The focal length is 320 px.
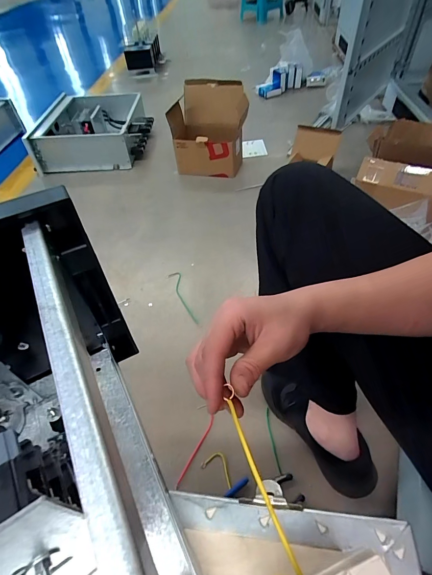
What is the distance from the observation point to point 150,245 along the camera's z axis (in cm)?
113.9

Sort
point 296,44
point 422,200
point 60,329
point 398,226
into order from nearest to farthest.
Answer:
point 60,329 → point 398,226 → point 422,200 → point 296,44

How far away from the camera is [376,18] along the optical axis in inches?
45.36

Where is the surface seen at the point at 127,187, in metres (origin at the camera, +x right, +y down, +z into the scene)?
(-0.391, -0.439, 1.405)

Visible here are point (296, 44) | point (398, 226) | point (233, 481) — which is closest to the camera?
point (398, 226)

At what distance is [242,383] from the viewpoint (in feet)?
0.84

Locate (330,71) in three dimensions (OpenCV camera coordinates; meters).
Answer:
(0.765, -1.444, 2.126)

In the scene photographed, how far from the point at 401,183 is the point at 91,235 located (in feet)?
3.31

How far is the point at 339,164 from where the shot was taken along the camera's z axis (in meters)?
1.61

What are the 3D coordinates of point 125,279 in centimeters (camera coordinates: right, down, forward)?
(-29.5, -2.6, 104.1)

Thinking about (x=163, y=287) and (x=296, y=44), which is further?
(x=296, y=44)

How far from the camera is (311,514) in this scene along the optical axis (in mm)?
234

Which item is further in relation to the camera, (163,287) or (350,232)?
(163,287)

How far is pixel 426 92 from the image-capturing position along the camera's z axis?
1.65 metres

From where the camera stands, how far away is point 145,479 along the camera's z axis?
250mm

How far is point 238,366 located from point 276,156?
1407 millimetres

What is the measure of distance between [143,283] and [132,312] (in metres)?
0.12

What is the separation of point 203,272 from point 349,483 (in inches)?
27.07

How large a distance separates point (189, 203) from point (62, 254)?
111.3 cm

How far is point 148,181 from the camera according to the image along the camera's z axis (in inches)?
56.25

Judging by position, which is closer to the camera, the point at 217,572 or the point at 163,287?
the point at 217,572

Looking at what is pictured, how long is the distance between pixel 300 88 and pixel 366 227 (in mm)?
2018

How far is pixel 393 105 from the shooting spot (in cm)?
161.3
